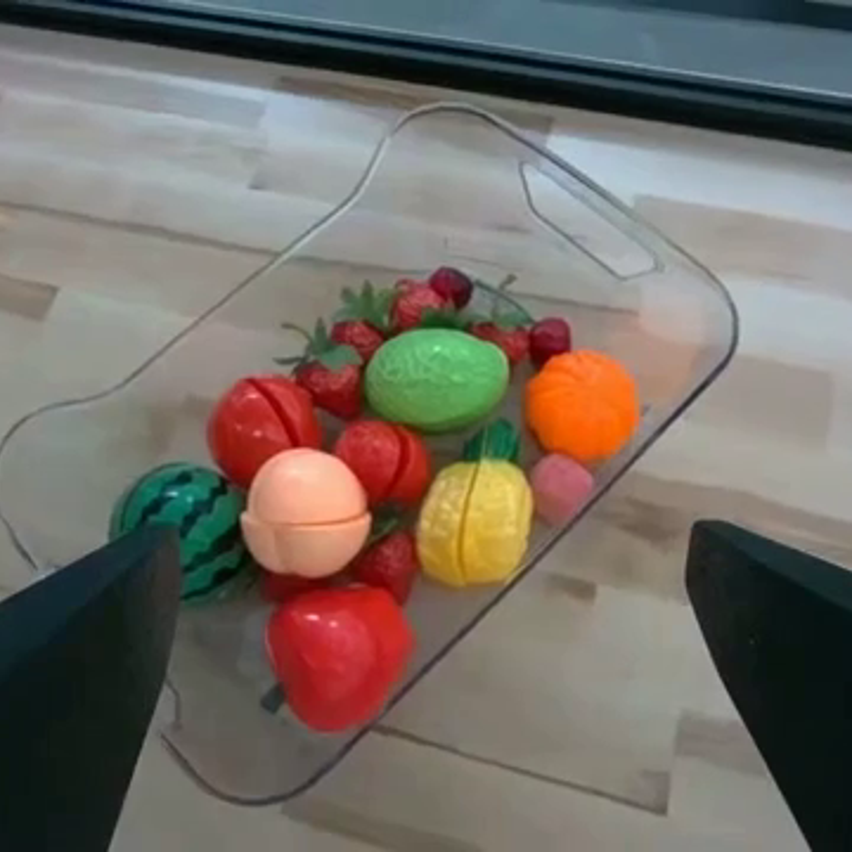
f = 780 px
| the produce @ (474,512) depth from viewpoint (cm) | 32 |
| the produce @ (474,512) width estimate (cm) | 5 |
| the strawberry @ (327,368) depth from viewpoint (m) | 0.36 |
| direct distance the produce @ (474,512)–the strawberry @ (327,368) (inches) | 4 |
